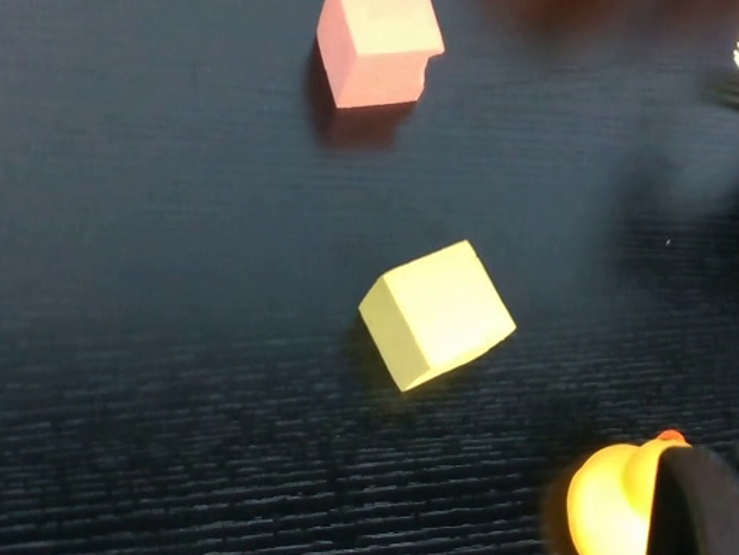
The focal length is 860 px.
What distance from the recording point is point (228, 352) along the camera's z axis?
0.308m

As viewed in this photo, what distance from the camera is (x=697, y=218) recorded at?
1.272 feet

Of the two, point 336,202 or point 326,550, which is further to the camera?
point 336,202

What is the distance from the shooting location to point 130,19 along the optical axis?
35.3cm

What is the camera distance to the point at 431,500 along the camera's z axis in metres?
0.305

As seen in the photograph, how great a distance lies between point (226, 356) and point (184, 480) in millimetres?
46

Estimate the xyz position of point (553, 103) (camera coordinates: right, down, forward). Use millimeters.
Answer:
(84, -80, 393)

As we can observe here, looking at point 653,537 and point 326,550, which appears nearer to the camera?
point 653,537

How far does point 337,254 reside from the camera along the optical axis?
13.16 inches

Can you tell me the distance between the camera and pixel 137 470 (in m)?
0.284

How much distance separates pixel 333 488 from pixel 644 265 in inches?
6.68

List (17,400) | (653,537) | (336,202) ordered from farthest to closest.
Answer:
(336,202)
(17,400)
(653,537)

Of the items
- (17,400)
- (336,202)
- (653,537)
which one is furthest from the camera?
(336,202)

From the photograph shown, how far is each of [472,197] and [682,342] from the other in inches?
4.23

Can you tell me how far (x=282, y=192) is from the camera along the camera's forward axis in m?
0.339

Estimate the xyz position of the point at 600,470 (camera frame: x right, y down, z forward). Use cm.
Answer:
(8.3, 7.0, 30.9)

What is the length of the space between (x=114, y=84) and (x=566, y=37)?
20.9cm

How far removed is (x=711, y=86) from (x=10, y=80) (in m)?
0.317

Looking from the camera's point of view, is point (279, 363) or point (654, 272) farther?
point (654, 272)

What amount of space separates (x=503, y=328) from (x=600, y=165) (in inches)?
4.73

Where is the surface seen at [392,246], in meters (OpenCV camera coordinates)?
(0.009, -0.012, 0.342)

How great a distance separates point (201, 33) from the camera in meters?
0.359

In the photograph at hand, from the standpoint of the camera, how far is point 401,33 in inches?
13.13
